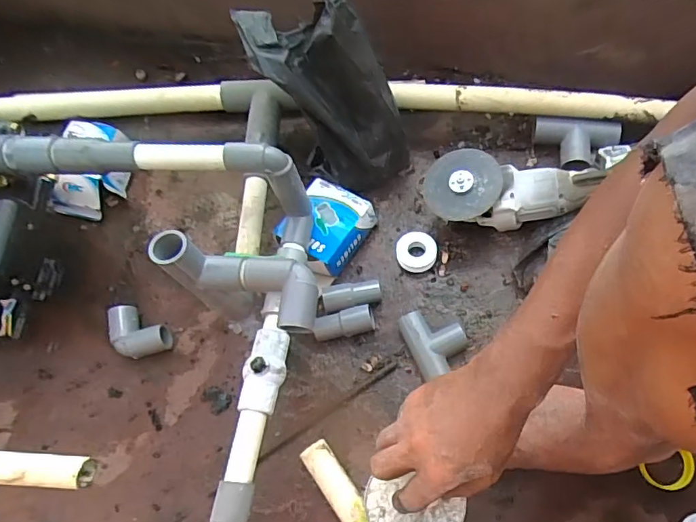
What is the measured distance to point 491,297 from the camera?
2.114 ft

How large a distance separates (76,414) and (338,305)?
1.134ft

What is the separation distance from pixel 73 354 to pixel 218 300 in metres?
0.270

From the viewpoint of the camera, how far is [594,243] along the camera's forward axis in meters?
0.360

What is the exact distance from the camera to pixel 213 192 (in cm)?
77.3

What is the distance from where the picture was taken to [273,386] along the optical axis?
21.71 inches

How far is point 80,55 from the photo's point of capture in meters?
0.971

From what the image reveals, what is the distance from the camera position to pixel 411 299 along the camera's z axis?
660 mm

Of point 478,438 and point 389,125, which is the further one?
point 389,125

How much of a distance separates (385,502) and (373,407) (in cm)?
13.4

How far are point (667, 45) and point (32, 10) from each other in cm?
93.6

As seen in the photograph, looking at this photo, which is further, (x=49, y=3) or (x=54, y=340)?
(x=49, y=3)

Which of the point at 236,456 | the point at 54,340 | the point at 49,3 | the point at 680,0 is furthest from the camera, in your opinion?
the point at 49,3

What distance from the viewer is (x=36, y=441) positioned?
68.3 cm

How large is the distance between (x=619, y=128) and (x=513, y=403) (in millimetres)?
464

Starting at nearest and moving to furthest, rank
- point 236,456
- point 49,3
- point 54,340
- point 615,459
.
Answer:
point 615,459 → point 236,456 → point 54,340 → point 49,3

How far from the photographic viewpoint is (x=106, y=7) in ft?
2.896

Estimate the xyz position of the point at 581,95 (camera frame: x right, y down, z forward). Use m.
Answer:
(0.309, -0.216, 0.652)

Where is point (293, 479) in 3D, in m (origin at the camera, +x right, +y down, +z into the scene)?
(-0.059, 0.256, 0.605)

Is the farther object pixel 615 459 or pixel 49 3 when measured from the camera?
pixel 49 3

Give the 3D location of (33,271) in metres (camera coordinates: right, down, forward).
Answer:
(-0.407, 0.019, 0.772)

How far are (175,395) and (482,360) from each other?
0.422 metres

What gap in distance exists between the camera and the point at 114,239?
2.537 feet
